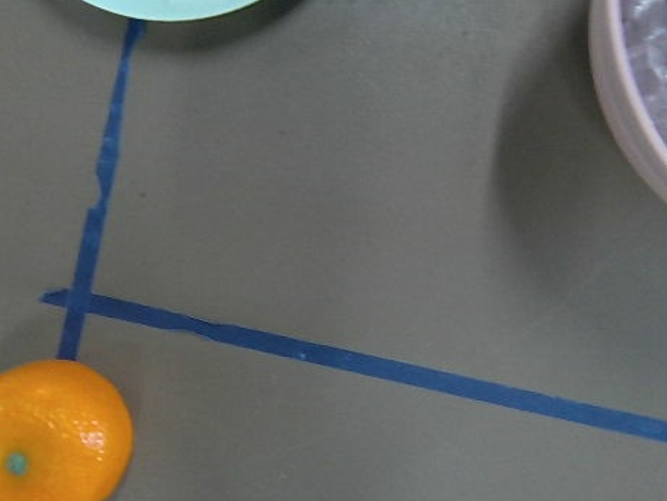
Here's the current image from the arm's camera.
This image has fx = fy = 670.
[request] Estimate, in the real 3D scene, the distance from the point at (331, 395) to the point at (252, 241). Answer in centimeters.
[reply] ~8.4 cm
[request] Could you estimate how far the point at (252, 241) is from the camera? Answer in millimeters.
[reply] ~327 mm
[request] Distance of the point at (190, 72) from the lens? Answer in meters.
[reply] ~0.329 m
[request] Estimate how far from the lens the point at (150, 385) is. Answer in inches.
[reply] ~12.9 in
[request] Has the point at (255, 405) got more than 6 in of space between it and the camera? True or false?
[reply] true
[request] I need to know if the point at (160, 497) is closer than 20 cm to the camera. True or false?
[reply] false
